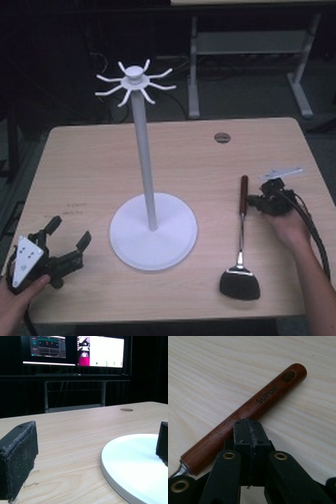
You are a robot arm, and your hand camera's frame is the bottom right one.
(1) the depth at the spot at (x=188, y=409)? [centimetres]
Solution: I'd say 13.1 centimetres.
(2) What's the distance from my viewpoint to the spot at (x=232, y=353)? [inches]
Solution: It's roughly 6.5 inches from the lens.
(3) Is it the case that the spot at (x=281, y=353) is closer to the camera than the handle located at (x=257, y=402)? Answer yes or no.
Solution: no
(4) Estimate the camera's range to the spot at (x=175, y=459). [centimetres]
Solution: 11.1 centimetres.
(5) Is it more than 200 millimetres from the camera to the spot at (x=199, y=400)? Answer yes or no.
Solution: no
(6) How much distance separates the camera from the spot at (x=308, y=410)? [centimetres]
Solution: It's about 13.6 centimetres away.
